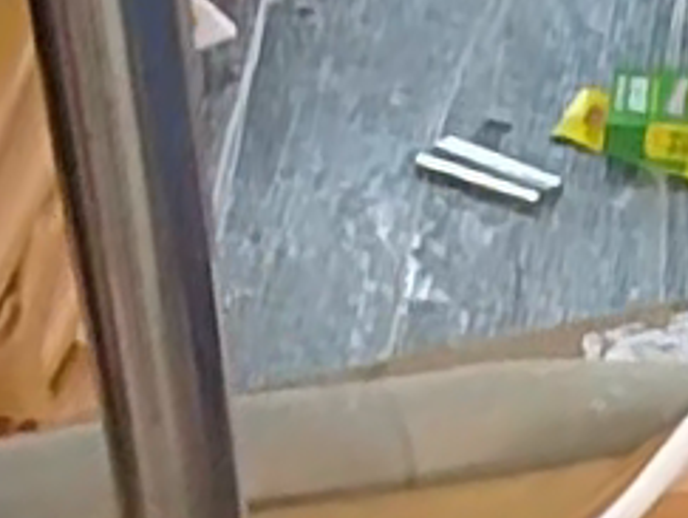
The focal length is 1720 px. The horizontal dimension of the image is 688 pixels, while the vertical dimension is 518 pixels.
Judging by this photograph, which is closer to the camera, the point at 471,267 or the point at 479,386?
the point at 479,386

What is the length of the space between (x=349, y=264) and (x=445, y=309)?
0.260 ft

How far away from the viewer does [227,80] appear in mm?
1400

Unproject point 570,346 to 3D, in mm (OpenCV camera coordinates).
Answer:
(102, 39, 767)

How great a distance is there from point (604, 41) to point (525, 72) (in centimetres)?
8.1

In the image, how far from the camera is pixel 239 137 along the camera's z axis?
134.0 centimetres

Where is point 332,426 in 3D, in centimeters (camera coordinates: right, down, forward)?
(-0.4, 6.1, 63.7)

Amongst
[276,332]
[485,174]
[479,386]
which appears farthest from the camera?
[485,174]

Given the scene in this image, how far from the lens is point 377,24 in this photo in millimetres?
1464

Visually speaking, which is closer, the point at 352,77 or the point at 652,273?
the point at 652,273

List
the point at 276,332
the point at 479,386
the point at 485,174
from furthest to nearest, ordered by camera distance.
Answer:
the point at 485,174 > the point at 276,332 > the point at 479,386

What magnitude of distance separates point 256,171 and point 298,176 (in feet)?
0.111

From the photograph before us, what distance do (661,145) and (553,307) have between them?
18.7 centimetres

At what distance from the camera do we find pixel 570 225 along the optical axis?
126.7cm

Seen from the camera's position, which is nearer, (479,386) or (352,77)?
(479,386)

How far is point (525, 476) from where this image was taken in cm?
63.1

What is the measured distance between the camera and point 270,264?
121.9cm

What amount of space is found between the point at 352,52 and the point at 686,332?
72.4 centimetres

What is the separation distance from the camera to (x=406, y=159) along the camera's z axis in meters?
1.337

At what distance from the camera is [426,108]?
1.388m

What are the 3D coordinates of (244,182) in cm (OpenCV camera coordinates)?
(-7.4, -5.7, 128.9)

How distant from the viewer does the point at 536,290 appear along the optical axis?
120.8cm

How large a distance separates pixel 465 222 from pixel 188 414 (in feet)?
3.396
